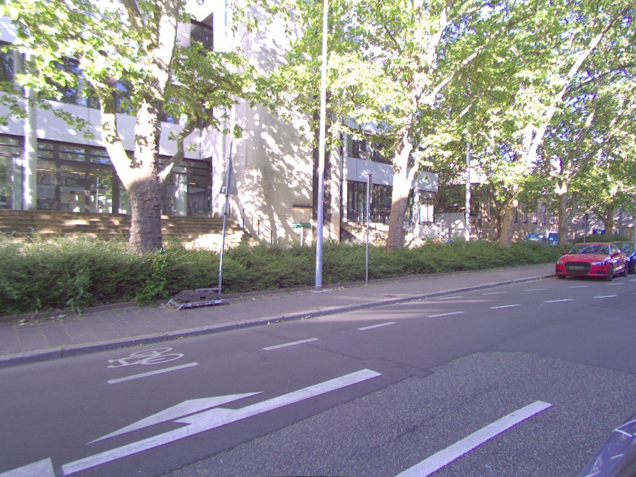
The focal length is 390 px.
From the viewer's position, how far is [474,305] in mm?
8984

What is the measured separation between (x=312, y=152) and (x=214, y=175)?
5289 millimetres

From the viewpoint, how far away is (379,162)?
3192cm

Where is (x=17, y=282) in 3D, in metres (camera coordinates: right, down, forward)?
(-4.99, 0.70, 6.46)

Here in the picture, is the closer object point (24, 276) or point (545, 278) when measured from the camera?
point (24, 276)

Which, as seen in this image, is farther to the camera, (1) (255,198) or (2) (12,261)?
(1) (255,198)

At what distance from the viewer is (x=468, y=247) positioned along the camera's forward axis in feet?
59.1

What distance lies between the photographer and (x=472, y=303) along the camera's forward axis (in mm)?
9280

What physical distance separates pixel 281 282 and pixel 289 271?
49cm

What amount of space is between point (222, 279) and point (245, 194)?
414 inches

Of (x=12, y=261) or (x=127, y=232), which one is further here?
(x=127, y=232)

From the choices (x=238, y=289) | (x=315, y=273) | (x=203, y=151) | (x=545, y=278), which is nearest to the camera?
(x=238, y=289)

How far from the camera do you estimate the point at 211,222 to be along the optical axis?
17.5 meters

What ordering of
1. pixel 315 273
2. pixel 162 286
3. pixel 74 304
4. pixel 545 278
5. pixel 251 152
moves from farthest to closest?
pixel 251 152 → pixel 545 278 → pixel 315 273 → pixel 162 286 → pixel 74 304

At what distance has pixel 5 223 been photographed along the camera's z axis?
12437 mm

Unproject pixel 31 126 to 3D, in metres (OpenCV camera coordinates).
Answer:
(-10.18, -3.83, 13.77)

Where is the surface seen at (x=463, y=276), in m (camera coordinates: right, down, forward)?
(5.23, 1.32, 14.28)

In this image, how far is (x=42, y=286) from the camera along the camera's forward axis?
22.1ft

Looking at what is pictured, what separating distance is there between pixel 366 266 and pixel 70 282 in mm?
7751

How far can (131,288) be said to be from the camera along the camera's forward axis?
7740 millimetres

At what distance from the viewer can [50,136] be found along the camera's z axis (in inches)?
683

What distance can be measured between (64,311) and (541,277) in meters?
16.0

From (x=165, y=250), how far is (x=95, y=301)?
2.11m
